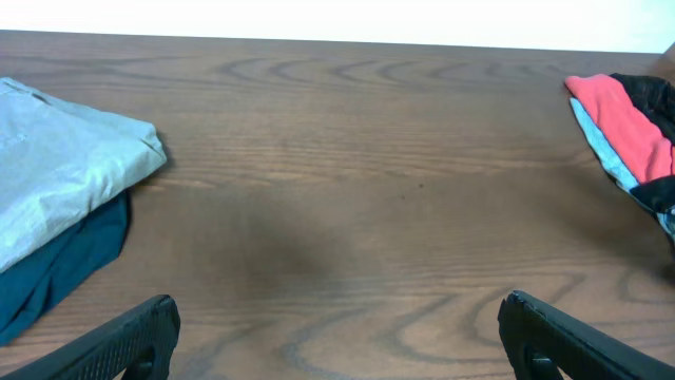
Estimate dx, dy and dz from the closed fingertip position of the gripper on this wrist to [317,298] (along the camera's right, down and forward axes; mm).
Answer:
(-25, 88, 293)

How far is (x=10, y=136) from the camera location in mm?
403

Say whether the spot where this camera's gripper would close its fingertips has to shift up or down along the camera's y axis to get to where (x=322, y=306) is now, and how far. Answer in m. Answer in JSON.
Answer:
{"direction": "down", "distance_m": 0.096}

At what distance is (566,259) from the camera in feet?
1.535

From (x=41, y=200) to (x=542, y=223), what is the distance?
2.001ft

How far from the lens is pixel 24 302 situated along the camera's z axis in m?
0.322

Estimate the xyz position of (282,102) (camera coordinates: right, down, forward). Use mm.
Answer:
(-96, -144, 564)

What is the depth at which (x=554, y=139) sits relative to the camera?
61.1 cm

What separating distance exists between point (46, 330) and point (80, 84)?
0.376 metres

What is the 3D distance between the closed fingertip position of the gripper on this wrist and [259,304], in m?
0.307

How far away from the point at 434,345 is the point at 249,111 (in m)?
0.420

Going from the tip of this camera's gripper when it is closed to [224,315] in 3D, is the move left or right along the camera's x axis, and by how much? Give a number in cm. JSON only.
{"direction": "left", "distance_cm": 12.3}

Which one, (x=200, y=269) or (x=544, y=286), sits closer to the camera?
(x=200, y=269)

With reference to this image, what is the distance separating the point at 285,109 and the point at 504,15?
514mm

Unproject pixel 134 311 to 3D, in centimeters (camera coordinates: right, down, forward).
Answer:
(-4.9, 2.9, 8.0)

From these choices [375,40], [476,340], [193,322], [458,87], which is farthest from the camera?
[375,40]

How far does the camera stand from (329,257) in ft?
1.376

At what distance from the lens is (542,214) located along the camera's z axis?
1.662ft

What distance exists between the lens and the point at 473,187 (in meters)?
0.518

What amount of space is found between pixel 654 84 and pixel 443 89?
488 mm

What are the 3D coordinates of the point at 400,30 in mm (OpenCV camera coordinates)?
(122, -327, 696)

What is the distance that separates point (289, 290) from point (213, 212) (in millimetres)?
140

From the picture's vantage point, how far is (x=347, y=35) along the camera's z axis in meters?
0.685

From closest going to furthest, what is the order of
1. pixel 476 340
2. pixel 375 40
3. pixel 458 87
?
pixel 476 340 → pixel 458 87 → pixel 375 40

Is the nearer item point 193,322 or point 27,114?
point 193,322

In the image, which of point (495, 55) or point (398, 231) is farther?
point (495, 55)

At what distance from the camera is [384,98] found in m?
0.606
